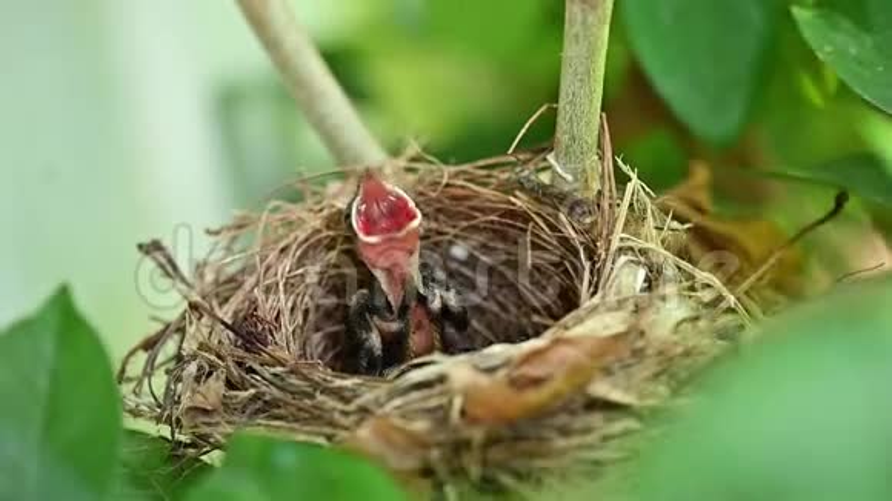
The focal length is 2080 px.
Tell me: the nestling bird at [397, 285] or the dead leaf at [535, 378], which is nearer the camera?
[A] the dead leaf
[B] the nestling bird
[A] the dead leaf
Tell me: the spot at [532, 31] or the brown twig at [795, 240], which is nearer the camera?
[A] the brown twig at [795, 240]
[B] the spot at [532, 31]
[A] the brown twig at [795, 240]
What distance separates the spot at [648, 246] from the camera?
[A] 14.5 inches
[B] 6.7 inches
[A] 14.5 inches
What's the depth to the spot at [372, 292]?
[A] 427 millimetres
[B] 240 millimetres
[A] 427 millimetres
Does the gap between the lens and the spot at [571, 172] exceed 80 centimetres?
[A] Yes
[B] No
[B] No
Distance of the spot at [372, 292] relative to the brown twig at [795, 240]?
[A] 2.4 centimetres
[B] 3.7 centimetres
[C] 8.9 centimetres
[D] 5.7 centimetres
[C] 8.9 centimetres
